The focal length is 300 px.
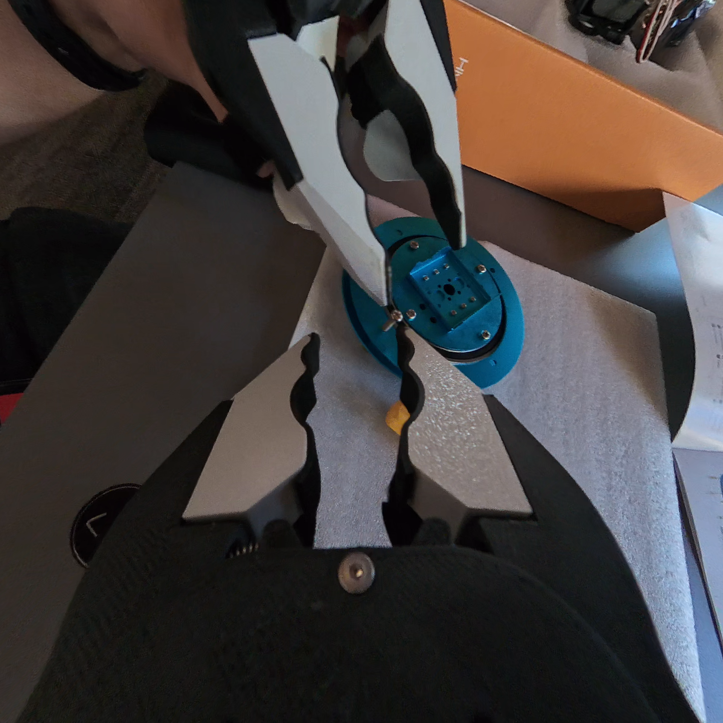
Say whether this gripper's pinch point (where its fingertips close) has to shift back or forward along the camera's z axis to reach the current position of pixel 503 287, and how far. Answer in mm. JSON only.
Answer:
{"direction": "forward", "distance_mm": 57}

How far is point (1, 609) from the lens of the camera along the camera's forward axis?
0.119m

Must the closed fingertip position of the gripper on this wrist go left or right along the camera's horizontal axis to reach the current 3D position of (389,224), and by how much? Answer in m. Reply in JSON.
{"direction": "right", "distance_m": 0.019}

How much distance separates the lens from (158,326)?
16.6 centimetres

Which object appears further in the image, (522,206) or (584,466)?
(522,206)

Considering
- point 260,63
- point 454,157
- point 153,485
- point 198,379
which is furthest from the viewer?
point 198,379

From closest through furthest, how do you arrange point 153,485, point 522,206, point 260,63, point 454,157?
point 153,485
point 260,63
point 454,157
point 522,206

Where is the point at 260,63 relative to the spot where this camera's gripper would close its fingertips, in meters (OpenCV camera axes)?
(-0.031, -0.083, -0.055)

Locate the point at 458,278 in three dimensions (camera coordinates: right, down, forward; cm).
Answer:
(6.3, -5.4, 19.6)

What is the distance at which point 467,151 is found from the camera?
0.254m

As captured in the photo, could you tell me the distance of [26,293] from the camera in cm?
25.3

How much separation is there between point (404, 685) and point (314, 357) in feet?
0.339

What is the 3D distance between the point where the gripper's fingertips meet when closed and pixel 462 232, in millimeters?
77

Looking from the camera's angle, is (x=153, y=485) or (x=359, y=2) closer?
(x=153, y=485)

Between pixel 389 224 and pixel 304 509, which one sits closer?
pixel 304 509

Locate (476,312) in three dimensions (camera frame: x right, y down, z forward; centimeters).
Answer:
(7.2, -3.1, 19.0)

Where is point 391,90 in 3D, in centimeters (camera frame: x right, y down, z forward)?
(1.3, -11.5, 12.8)

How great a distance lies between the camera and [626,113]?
8.20 inches

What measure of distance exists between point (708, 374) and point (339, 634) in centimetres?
31.0

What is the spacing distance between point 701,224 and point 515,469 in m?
0.345

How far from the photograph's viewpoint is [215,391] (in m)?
0.162

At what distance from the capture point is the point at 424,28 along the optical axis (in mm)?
123

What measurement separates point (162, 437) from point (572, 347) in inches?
10.75

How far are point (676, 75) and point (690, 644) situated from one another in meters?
0.412

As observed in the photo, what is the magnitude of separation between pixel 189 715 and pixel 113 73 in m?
0.259

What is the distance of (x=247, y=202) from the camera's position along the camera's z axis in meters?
0.204

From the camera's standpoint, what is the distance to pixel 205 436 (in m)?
0.081
